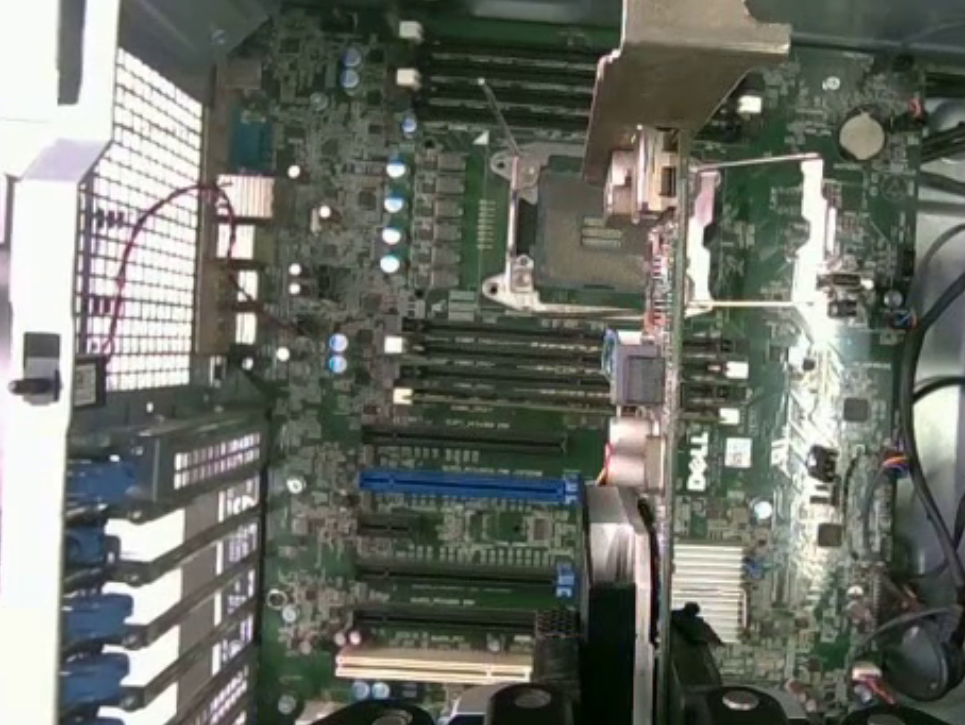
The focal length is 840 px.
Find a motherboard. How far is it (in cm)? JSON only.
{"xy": [441, 307], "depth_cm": 37.3}
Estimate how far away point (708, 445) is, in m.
0.380
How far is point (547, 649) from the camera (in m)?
0.133
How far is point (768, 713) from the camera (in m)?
0.103
